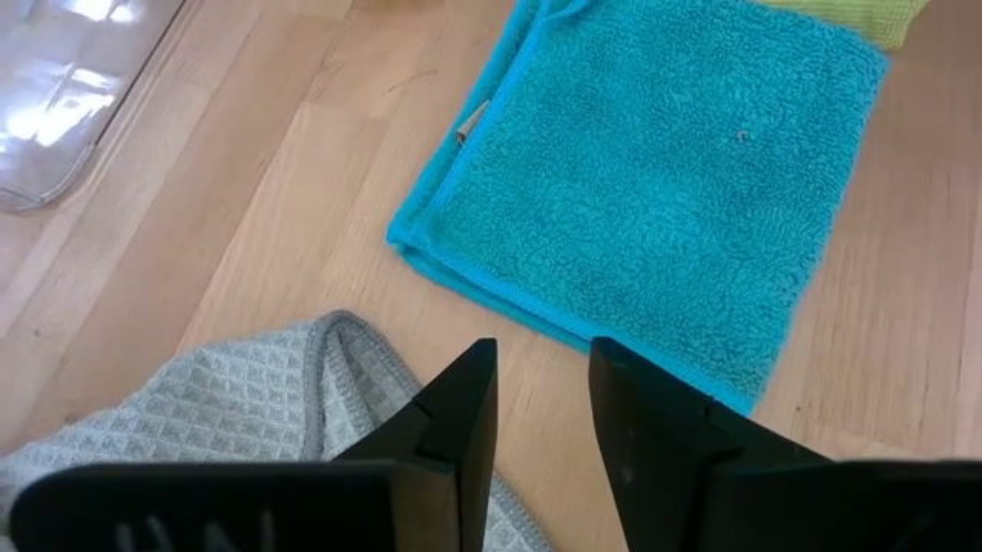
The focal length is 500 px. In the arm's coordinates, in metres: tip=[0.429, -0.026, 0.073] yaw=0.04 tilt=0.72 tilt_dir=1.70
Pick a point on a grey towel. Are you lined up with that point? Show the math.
Grey towel: at (232, 417)
Spot straight below the gripper: (542, 408)
Gap right in the image ≈ -0.107 m
Gap up in the image ≈ -0.004 m
Image right, in the arm's axes = (cos(yaw), sin(yaw)) = (cos(0.04), sin(0.04)) = (0.999, 0.040)
Image up, in the arm's axes = (-sin(yaw), cos(yaw)) = (-0.040, 0.999)
Move = gap right * image right + gap up * image up = -0.107 * (0.999, 0.040) + (-0.004) * (-0.040, 0.999) = (-0.107, -0.008) m
Goal = tip + move = (0.429, -0.026) + (-0.107, -0.008) = (0.322, -0.034) m
Length of the move = sqrt((-0.107)^2 + (-0.008)^2) = 0.107 m
Lined up (within 0.02 m)? 0.107 >= 0.02, so no
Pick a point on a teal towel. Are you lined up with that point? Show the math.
Teal towel: at (652, 184)
Spot straight below the gripper: (542, 408)
Gap right in the image ≈ 0.045 m
Gap up in the image ≈ 0.079 m
Image right, in the arm's axes = (cos(yaw), sin(yaw)) = (cos(0.04), sin(0.04)) = (0.999, 0.040)
Image up, in the arm's axes = (-sin(yaw), cos(yaw)) = (-0.040, 0.999)
Move = gap right * image right + gap up * image up = 0.045 * (0.999, 0.040) + 0.079 * (-0.040, 0.999) = (0.042, 0.081) m
Goal = tip + move = (0.429, -0.026) + (0.042, 0.081) = (0.471, 0.055) m
Length of the move = sqrt(0.042^2 + 0.081^2) = 0.091 m
Lined up (within 0.02 m)? 0.091 >= 0.02, so no
